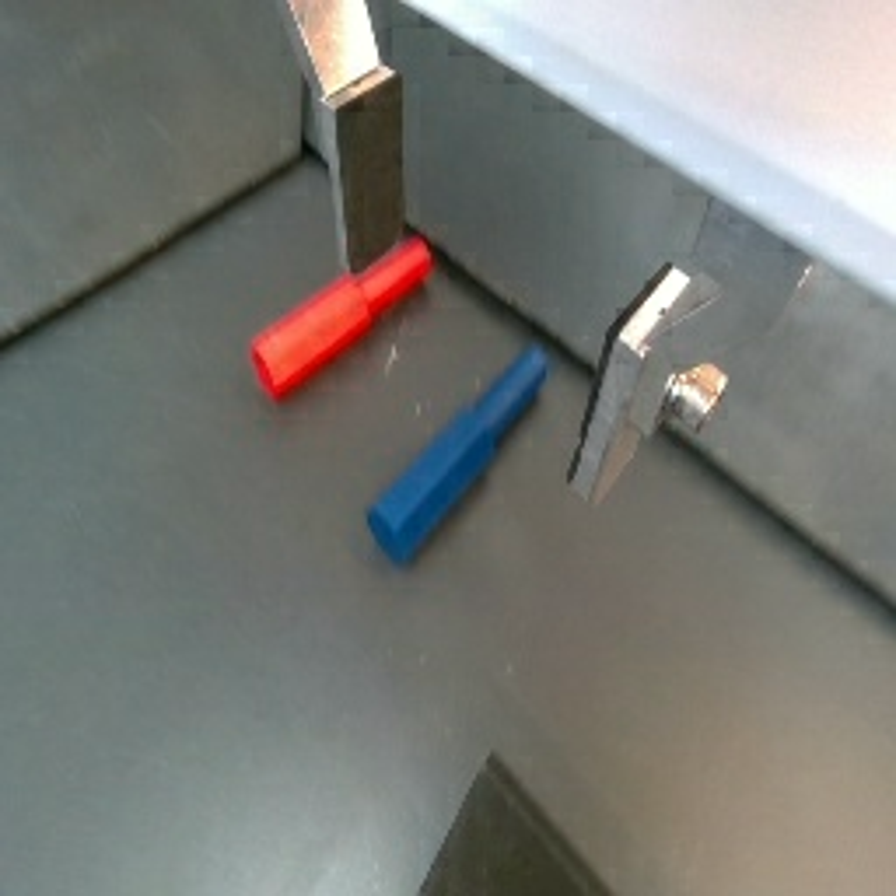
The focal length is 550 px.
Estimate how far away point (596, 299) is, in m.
0.264
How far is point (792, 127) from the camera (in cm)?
6.1
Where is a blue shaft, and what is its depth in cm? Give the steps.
Position in the image: (411, 509)
Edge pixels: (382, 544), (541, 353)
Apparent size = √((541 - 382)² + (544 - 353)²) = 249 px
Real size ≈ 10.1 cm
Distance = focal length × real size / apparent size = 550 × 10.1 / 249 = 22.3 cm
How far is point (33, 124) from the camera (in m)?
0.270
